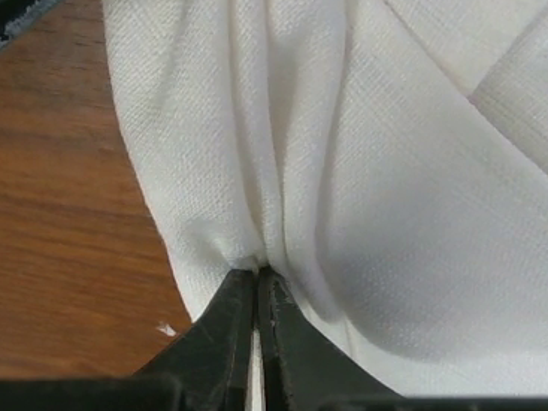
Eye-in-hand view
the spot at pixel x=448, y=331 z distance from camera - 14.2 centimetres
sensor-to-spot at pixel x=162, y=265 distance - 16.3 centimetres
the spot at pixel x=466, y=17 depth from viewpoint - 10.3 centimetres
